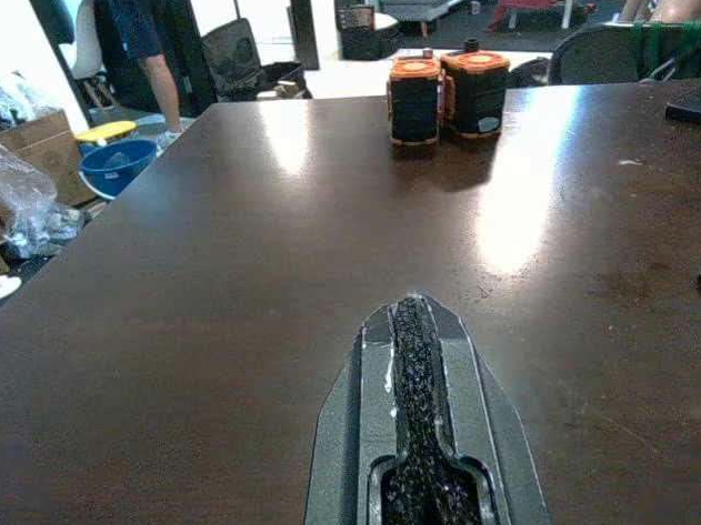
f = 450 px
What is the distance between the camera and the spot at x=363, y=232? I need it in meters.

Approximately 0.389 metres.

Find the distance between the spot at x=529, y=317 and the camera. I need it in meters.

It's about 0.289 metres away.

Could you estimate how far the spot at x=541, y=342 is from the camera? I need it in meters.

Looks like 0.272 metres.

How far away does the spot at x=348, y=178 sit from the point where this was shot? I need it in meters.

Estimated at 0.472 metres.

The spot at x=209, y=134 — depth? I need it in meters.

Close to 0.609 metres.

Is the spot at x=327, y=143 nearer than 0.2 metres to the camera or not?

No.

the depth at the spot at x=637, y=71? I need it in meters.

It's 0.858 metres away.

